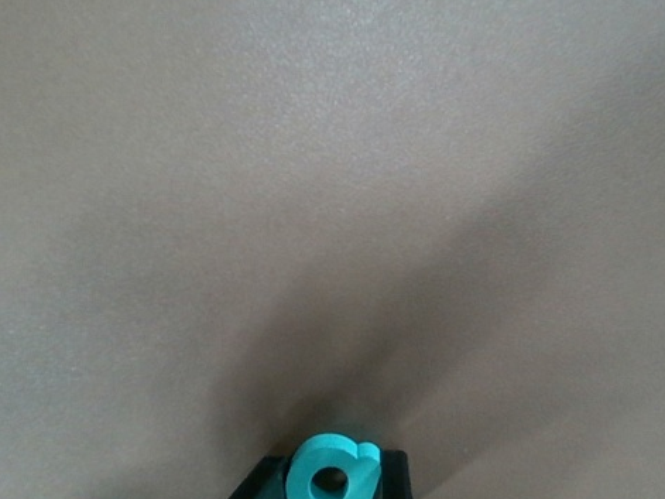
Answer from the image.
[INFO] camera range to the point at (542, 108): 14 centimetres
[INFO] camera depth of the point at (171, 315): 15 centimetres
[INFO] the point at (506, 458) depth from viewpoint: 15 centimetres
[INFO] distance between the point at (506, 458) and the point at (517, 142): 9 centimetres
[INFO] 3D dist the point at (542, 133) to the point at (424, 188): 3 centimetres
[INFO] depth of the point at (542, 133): 14 centimetres
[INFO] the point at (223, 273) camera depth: 14 centimetres
